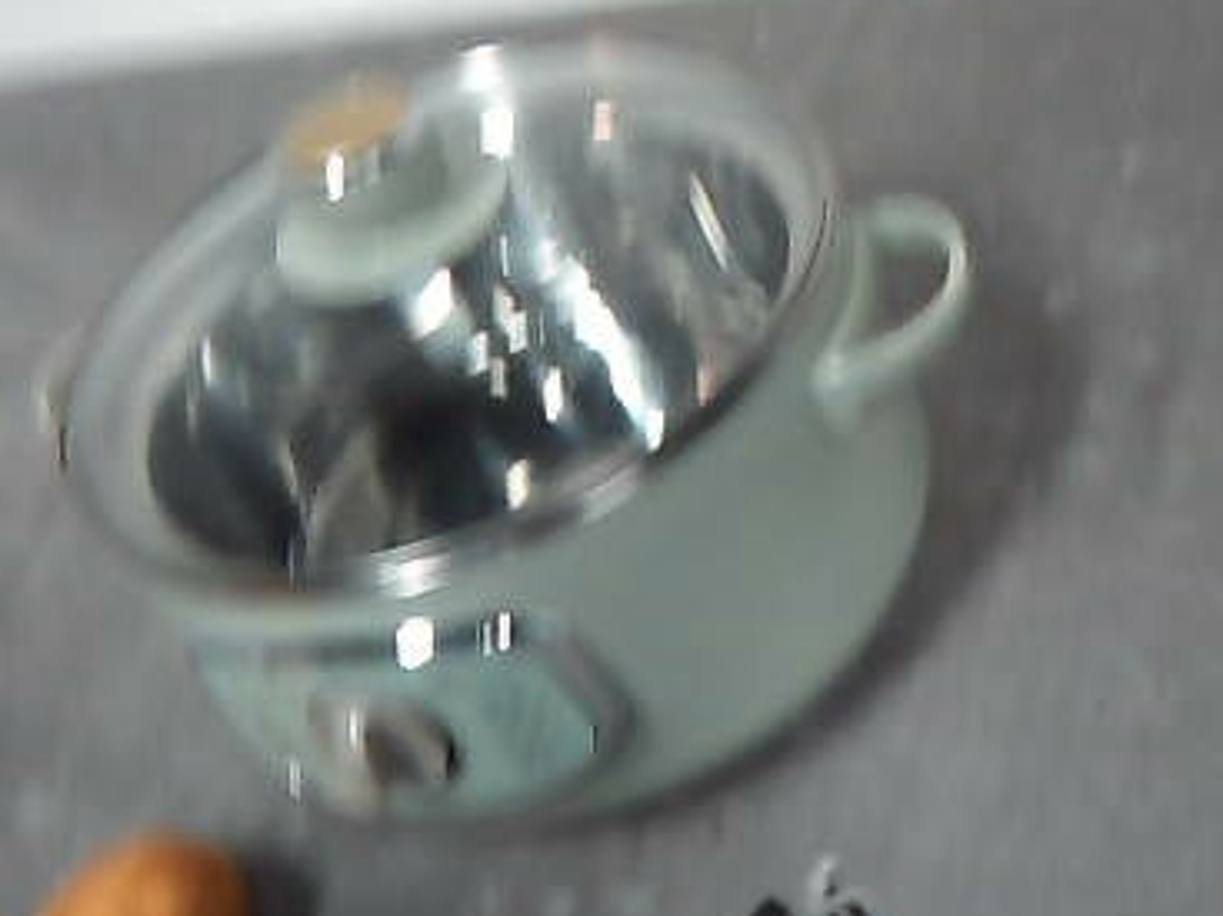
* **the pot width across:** 233 millimeters
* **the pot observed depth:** 565 millimeters
